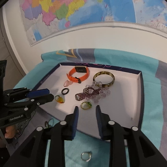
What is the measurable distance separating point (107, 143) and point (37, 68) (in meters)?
0.51

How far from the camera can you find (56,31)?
1.088 feet

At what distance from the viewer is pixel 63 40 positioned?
0.35 m

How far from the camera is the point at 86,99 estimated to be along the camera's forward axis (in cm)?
18.3

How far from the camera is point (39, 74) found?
357 millimetres

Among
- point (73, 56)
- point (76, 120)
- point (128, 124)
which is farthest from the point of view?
point (73, 56)

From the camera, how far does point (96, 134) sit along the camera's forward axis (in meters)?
0.12

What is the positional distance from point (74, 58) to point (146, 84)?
1.085 ft

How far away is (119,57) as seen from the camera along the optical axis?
252 mm

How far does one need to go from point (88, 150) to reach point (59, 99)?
0.13 meters

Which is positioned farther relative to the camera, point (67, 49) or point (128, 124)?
point (67, 49)

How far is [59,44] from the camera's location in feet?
1.29

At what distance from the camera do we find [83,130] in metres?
0.13

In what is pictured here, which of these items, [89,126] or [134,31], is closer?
[89,126]

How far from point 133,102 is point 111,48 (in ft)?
0.71

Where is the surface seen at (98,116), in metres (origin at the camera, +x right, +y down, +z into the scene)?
(0.019, 0.042, 0.093)

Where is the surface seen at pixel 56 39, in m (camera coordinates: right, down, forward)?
(-0.151, -0.246, 0.375)

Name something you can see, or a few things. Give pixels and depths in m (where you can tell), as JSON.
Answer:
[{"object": "silver ring", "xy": [86, 156]}, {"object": "green beaded ring", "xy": [86, 105]}, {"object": "purple beaded bracelet", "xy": [86, 94]}, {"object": "shallow white tray", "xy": [131, 110], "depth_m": 0.135}]
